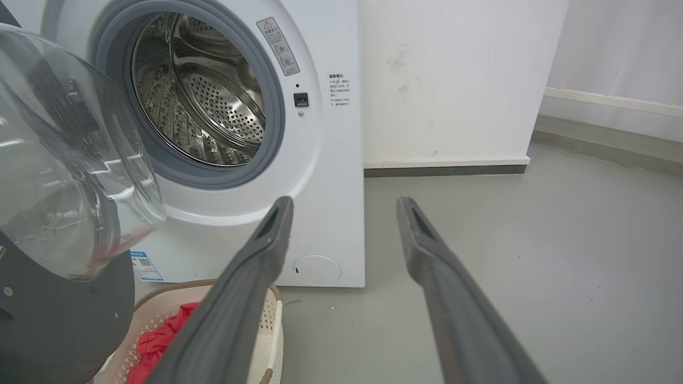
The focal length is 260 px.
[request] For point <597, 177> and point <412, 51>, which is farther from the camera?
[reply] point <597, 177>
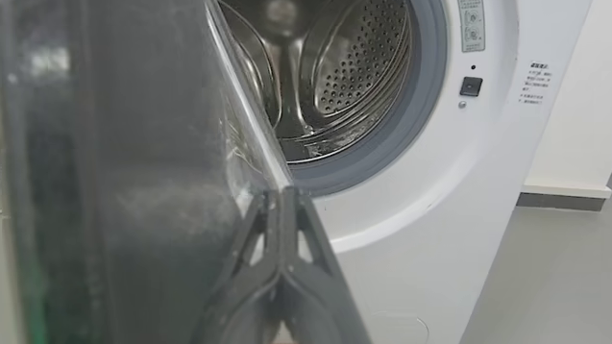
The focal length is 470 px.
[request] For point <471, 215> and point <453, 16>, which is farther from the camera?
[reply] point <471, 215>
